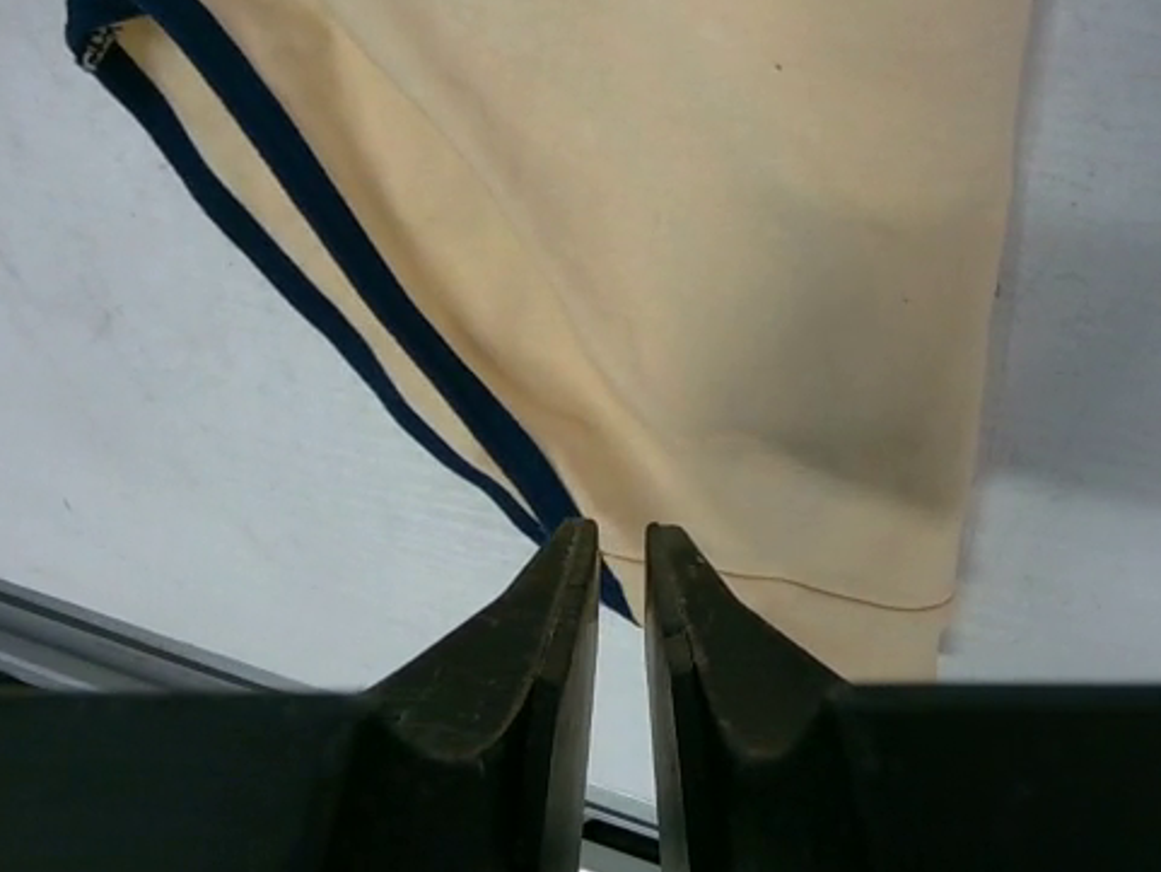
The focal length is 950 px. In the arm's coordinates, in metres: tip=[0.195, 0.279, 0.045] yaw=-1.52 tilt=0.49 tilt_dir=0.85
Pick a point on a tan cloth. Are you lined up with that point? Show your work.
Tan cloth: at (657, 102)
Going straight down, the gripper lands at: (683, 402)
Error right in the image ≈ -0.007 m
Error up in the image ≈ 0.055 m
Image right, in the arm's axes = (cos(yaw), sin(yaw)) = (cos(-1.52), sin(-1.52)) = (0.051, -0.999)
Image up, in the arm's axes = (-sin(yaw), cos(yaw)) = (0.999, 0.051)
Move = error right × image right + error up × image up = -0.007 × (0.051, -0.999) + 0.055 × (0.999, 0.051) = (0.055, 0.010) m
New position = tip + move = (0.195, 0.279) + (0.055, 0.010) = (0.250, 0.289) m
Length of the move = √(0.055² + 0.010²) = 0.056 m
Lined up (within 0.02 m)? 0.056 ≥ 0.02, so no
